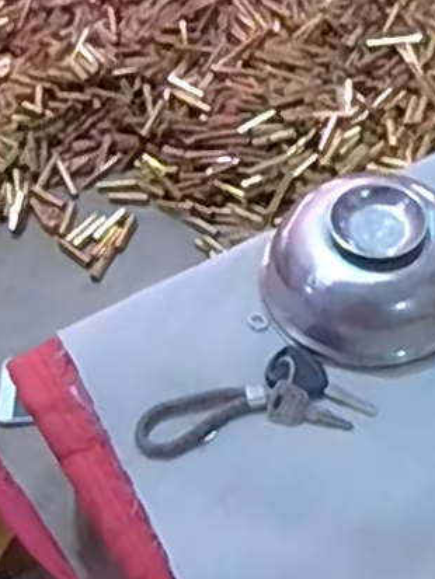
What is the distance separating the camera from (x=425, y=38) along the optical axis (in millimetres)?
976

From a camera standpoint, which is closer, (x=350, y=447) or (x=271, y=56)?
(x=350, y=447)

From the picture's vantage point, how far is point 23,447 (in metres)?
0.744

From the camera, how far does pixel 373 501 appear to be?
0.470 meters

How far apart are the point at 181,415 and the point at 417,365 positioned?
149mm

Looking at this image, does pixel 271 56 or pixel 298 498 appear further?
pixel 271 56

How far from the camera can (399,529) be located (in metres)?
0.458

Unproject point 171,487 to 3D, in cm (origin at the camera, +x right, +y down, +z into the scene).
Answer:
(-2.6, 11.2, 47.9)

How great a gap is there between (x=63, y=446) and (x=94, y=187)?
48.2 cm

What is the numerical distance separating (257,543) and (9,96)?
68.8 centimetres

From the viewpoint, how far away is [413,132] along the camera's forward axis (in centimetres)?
88.0

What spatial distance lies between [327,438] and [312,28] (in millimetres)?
624

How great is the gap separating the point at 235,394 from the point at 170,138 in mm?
491

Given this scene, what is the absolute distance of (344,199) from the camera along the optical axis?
532 millimetres

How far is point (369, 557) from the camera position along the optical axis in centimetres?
44.8

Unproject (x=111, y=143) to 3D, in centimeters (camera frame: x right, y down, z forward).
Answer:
(-11.1, -15.3, 95.7)

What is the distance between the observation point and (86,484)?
497mm

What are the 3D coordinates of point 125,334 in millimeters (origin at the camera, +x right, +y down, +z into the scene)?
(-57, 30, 549)

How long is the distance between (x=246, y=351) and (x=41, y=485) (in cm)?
27.2

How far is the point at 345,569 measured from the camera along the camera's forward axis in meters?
0.444
